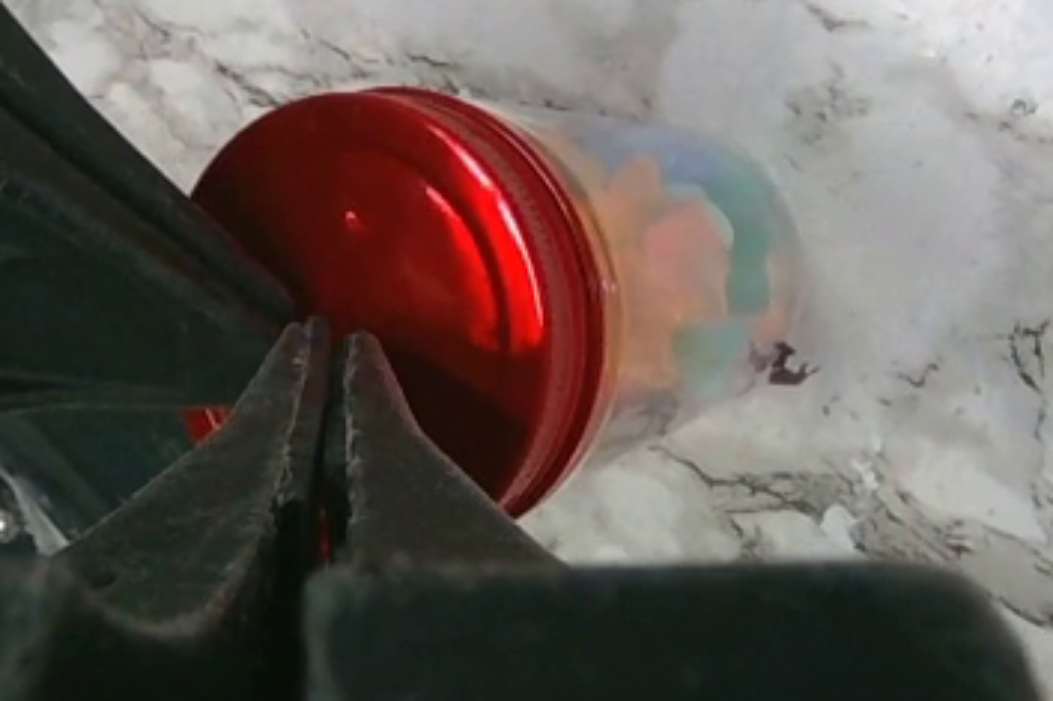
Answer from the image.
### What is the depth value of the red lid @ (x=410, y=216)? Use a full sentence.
Measured from the camera, the red lid @ (x=410, y=216) is 147 millimetres away.

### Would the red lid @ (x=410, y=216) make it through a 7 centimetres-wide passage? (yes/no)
Yes.

